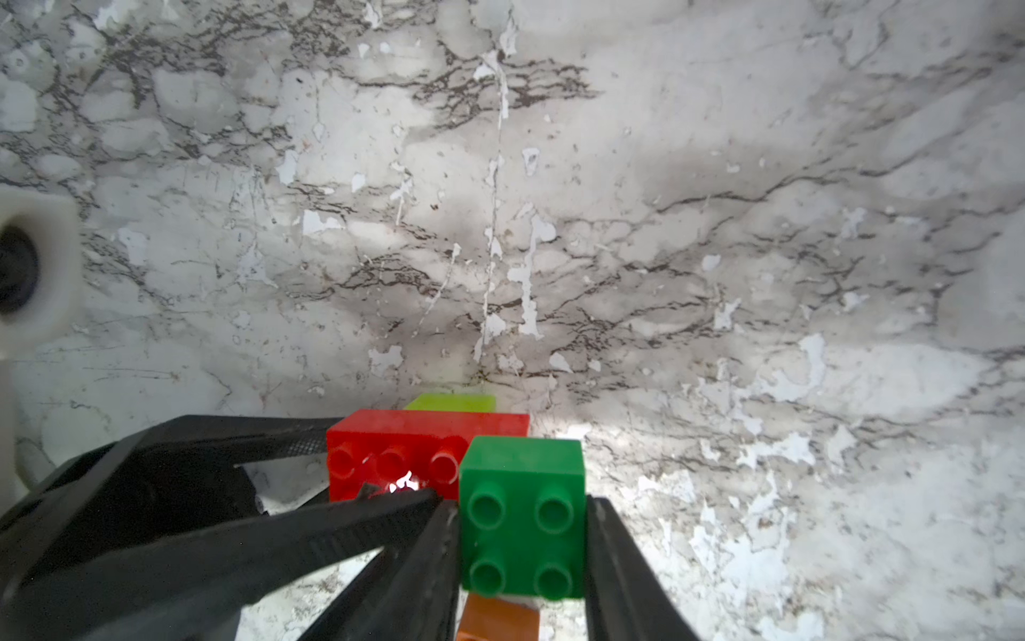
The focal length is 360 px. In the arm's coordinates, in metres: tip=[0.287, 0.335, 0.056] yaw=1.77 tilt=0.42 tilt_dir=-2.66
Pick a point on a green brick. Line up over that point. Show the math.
Green brick: at (521, 477)
Spot straight below the gripper: (517, 523)
Error right in the picture ≈ 0.002 m
Error up in the picture ≈ 0.017 m
Picture right, in the arm's axes = (cos(yaw), sin(yaw)) = (cos(1.77), sin(1.77)) = (-0.198, 0.980)
Picture up, in the arm's axes = (-sin(yaw), cos(yaw)) = (-0.980, -0.198)
Move = error right × picture right + error up × picture up = 0.002 × (-0.198, 0.980) + 0.017 × (-0.980, -0.198) = (-0.017, -0.001) m
New position = tip + move = (0.287, 0.335) + (-0.017, -0.001) = (0.270, 0.334) m
Distance to move = √((-0.017)² + (-0.001)²) = 0.017 m
Lined up before the move (within 0.02 m)? 0.017 < 0.02, so yes
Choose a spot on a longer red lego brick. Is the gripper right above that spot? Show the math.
Longer red lego brick: at (382, 444)
Spot straight below the gripper: (517, 523)
Error right in the picture ≈ -0.042 m
Error up in the picture ≈ 0.015 m
Picture right, in the arm's axes = (cos(yaw), sin(yaw)) = (cos(1.77), sin(1.77)) = (-0.198, 0.980)
Picture up, in the arm's axes = (-sin(yaw), cos(yaw)) = (-0.980, -0.198)
Move = error right × picture right + error up × picture up = -0.042 × (-0.198, 0.980) + 0.015 × (-0.980, -0.198) = (-0.006, -0.044) m
New position = tip + move = (0.287, 0.335) + (-0.006, -0.044) = (0.281, 0.291) m
Distance to move = √((-0.006)² + (-0.044)²) = 0.044 m
Lined up (within 0.02 m)? 0.044 ≥ 0.02, so no
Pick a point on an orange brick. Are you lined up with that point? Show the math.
Orange brick: at (496, 619)
Spot straight below the gripper: (517, 523)
Error right in the picture ≈ -0.013 m
Error up in the picture ≈ -0.064 m
Picture right, in the arm's axes = (cos(yaw), sin(yaw)) = (cos(1.77), sin(1.77)) = (-0.198, 0.980)
Picture up, in the arm's axes = (-sin(yaw), cos(yaw)) = (-0.980, -0.198)
Move = error right × picture right + error up × picture up = -0.013 × (-0.198, 0.980) + (-0.064) × (-0.980, -0.198) = (0.065, 0.000) m
New position = tip + move = (0.287, 0.335) + (0.065, 0.000) = (0.352, 0.335) m
Distance to move = √(0.065² + 0.000²) = 0.065 m
Lined up (within 0.02 m)? 0.065 ≥ 0.02, so no
